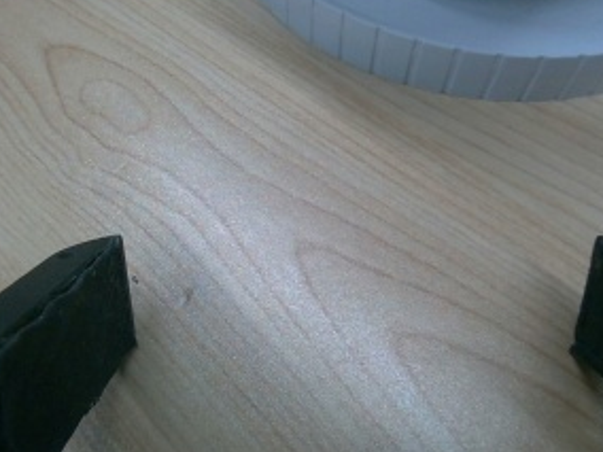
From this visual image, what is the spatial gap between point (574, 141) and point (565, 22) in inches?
1.22

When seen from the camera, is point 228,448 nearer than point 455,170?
Yes

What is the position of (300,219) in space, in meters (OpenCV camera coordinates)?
(0.000, -0.002, 0.108)

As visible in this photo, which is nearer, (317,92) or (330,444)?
(330,444)

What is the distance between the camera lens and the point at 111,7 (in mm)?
143

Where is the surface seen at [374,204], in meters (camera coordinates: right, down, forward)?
(0.018, -0.005, 0.110)

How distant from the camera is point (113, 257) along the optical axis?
7.9 centimetres

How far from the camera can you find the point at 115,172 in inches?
4.55

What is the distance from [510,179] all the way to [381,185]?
0.032 meters

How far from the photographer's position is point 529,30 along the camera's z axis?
4.55 inches

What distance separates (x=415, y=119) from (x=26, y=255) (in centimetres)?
10.0

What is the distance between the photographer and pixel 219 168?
115 millimetres

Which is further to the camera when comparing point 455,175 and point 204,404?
point 455,175

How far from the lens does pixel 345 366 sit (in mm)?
93

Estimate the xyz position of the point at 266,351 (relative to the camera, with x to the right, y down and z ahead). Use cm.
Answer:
(-0.7, 2.6, 9.5)

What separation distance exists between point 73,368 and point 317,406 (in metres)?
0.045

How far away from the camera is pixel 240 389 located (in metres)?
0.092

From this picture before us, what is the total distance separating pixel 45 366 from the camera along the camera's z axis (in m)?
0.062

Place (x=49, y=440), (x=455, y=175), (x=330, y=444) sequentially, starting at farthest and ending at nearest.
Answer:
(x=455, y=175)
(x=330, y=444)
(x=49, y=440)

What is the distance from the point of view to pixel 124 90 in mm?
128

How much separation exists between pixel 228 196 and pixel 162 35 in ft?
0.198

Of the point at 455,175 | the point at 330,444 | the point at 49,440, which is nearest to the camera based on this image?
the point at 49,440

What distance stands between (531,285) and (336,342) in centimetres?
4.5
